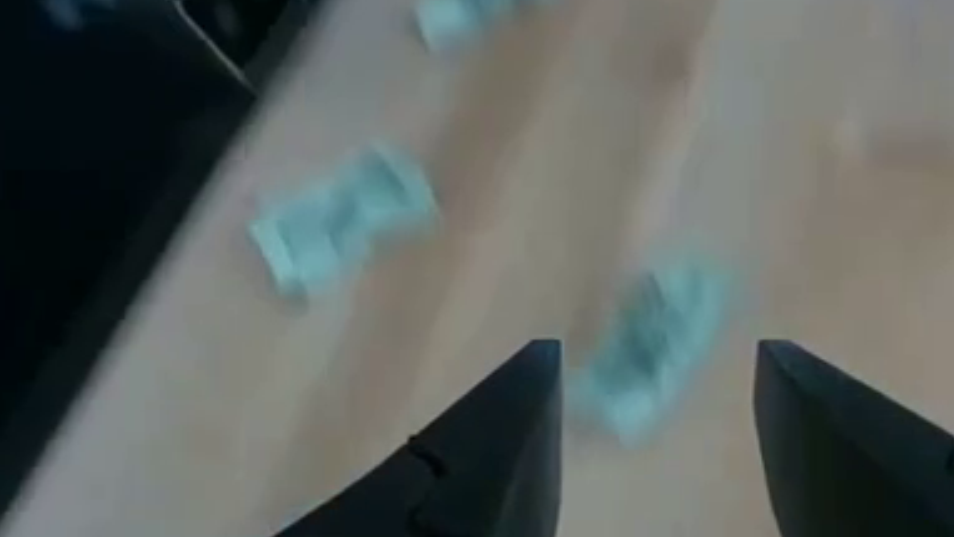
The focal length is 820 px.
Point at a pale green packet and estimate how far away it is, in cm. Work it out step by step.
Pixel: (658, 345)
Edge pixels: (604, 426), (703, 266)
Size in the image = sqrt((703 - 604)^2 + (426 - 266)^2) = 188 px
Actual size: about 4.9 cm
Distance = focal length * actual size / size in the image = 820 * 4.9 / 188 = 21.4 cm
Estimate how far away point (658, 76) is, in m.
0.25
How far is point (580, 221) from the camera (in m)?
0.23
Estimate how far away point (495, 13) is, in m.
0.28
